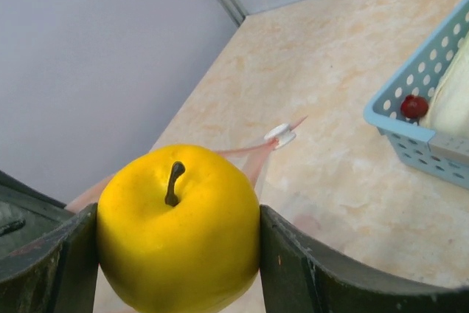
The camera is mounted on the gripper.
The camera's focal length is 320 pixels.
**Depth estimate for the yellow apple, please. Reply in plain English.**
About 4.5 in.

